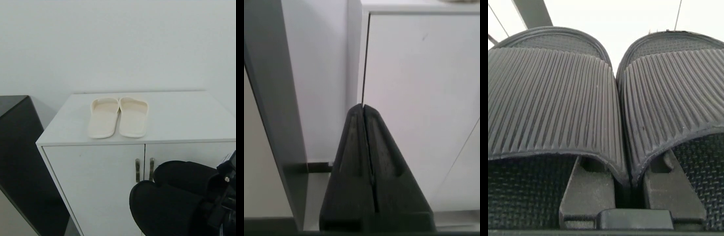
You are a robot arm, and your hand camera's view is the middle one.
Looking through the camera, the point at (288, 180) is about 0.450 m away.
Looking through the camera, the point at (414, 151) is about 0.394 m away.
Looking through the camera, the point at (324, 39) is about 0.470 m away.
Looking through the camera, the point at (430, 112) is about 0.331 m away.
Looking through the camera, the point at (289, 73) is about 0.475 m away.
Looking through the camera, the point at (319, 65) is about 0.510 m away.
